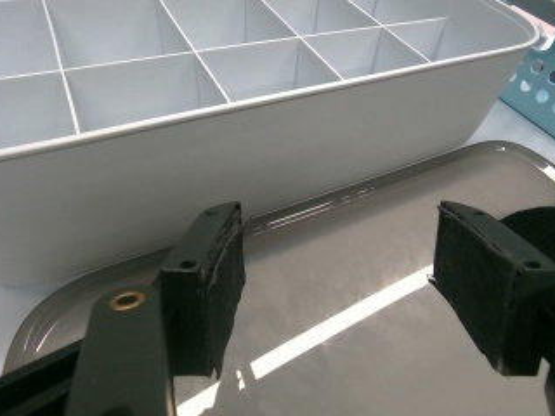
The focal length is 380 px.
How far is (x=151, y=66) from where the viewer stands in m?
0.19

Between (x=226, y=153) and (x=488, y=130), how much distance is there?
0.712 feet

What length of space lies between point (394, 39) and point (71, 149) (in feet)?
0.65

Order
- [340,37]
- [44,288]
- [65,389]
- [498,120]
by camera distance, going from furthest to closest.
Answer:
[498,120], [340,37], [44,288], [65,389]

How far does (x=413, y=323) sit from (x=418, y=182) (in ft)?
0.31

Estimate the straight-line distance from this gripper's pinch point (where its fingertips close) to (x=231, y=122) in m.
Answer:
0.06

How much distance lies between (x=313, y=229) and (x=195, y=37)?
0.556ft

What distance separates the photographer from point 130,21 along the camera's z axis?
244mm

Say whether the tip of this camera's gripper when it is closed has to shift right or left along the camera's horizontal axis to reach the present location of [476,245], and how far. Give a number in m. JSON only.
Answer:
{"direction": "right", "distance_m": 0.026}

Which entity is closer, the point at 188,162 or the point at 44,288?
the point at 188,162

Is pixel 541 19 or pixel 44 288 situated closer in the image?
pixel 44 288

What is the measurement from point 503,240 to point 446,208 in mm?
19

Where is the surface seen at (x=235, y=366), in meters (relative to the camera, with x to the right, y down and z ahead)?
(-0.017, 0.063, 0.150)

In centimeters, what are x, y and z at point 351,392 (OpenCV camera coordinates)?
(2.9, 7.3, 14.7)

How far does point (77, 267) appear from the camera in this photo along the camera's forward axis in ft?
0.53

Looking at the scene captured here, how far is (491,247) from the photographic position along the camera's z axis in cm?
7.4

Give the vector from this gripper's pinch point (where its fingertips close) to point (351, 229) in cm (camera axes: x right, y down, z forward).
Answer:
(2.3, 0.4, 8.6)

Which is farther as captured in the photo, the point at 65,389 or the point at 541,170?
the point at 541,170

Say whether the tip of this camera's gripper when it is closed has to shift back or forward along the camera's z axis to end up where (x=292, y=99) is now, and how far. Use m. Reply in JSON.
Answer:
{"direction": "forward", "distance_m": 0.028}

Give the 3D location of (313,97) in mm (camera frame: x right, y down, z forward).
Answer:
(14, -43, 146)

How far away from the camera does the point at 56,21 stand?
22.6 centimetres

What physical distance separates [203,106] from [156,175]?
7.9 cm

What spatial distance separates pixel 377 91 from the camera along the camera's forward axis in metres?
0.16

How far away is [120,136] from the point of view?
120mm

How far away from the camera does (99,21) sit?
237 millimetres

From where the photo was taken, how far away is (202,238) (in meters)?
0.08

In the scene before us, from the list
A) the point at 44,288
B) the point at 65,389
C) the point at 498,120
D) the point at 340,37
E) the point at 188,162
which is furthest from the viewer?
the point at 498,120
